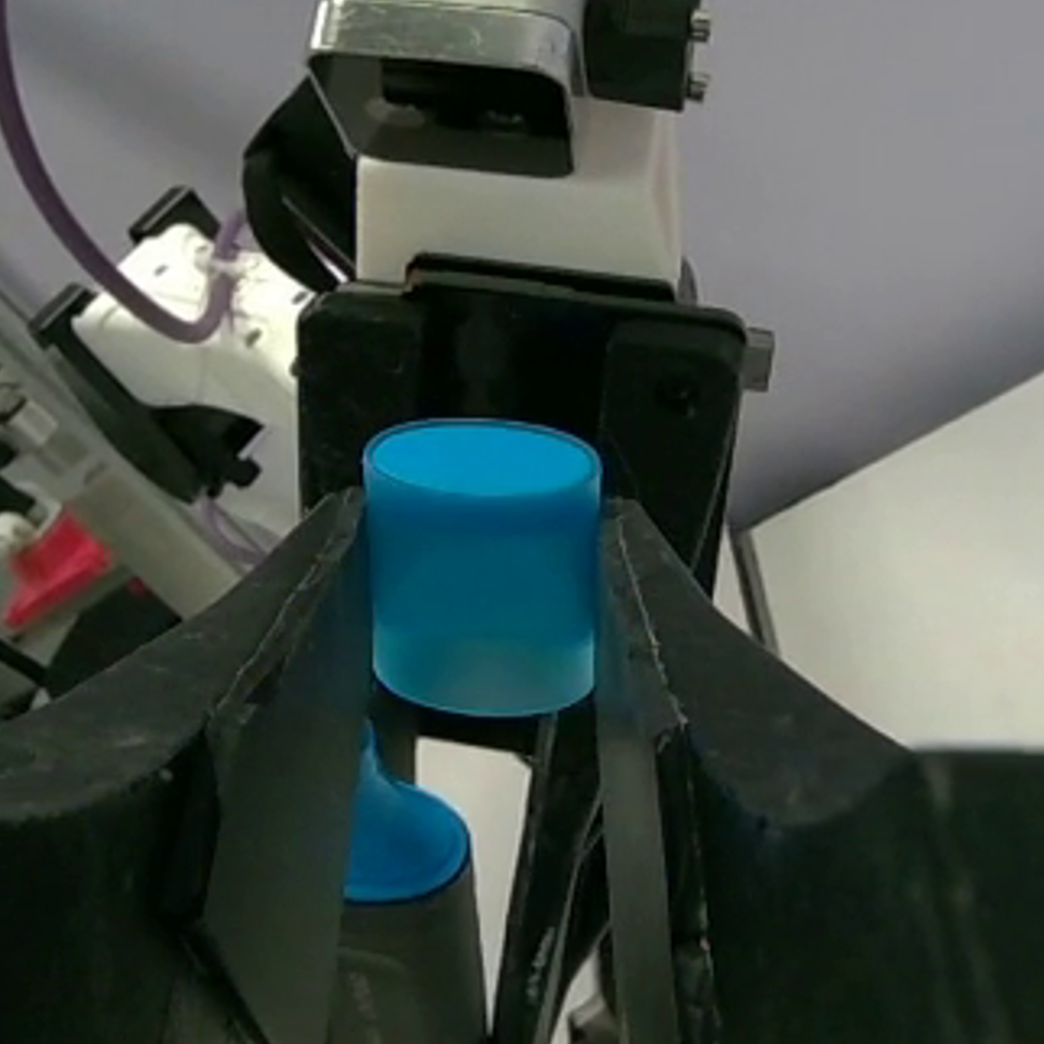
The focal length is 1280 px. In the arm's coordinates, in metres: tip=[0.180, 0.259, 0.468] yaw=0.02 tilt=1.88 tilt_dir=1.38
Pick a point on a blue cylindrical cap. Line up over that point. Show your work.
Blue cylindrical cap: pixel (481, 507)
Going straight down, the gripper lands at: (484, 523)
Gap right in the image ≈ 0.008 m
Gap up in the image ≈ -0.016 m
Image right, in the arm's axes = (cos(yaw), sin(yaw)) = (cos(0.02), sin(0.02)) = (1.000, 0.020)
Image up, in the arm's axes = (-sin(yaw), cos(yaw)) = (-0.020, 1.000)
Move = gap right · image right + gap up · image up = 0.008 · (1.000, 0.020) + (-0.016) · (-0.020, 1.000) = (0.008, -0.016) m
New position = tip + move = (0.180, 0.259) + (0.008, -0.016) = (0.188, 0.243) m
Distance to move = √(0.008² + (-0.016)²) = 0.018 m
Lined up already (within 0.02 m)? 0.018 < 0.02, so yes
